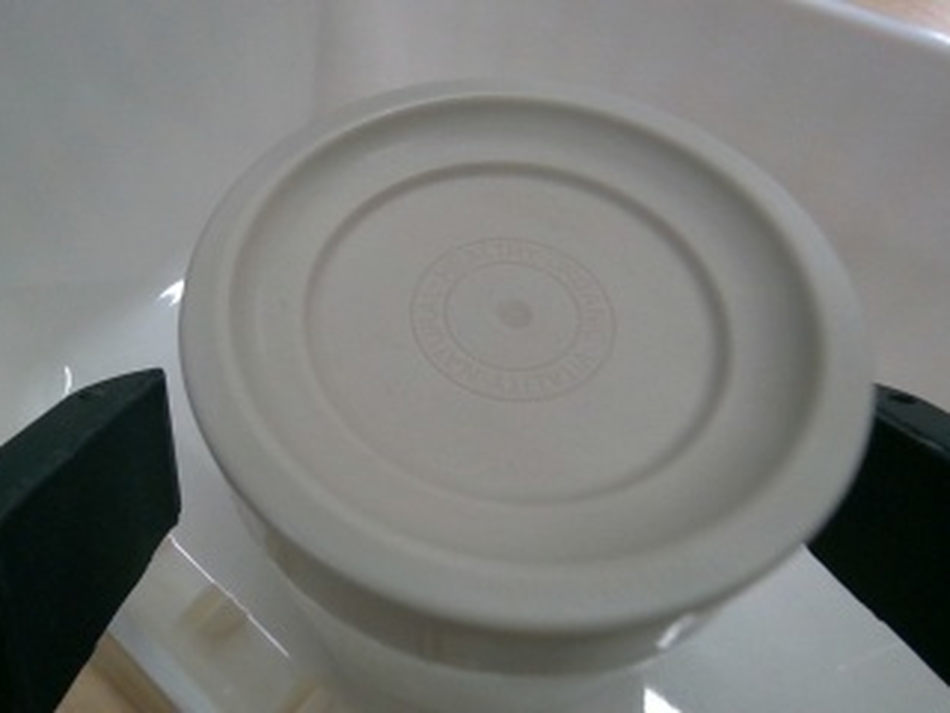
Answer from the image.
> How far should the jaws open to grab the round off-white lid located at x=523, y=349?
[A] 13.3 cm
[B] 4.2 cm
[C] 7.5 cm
C
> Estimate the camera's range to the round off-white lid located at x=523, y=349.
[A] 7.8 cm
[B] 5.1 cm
A
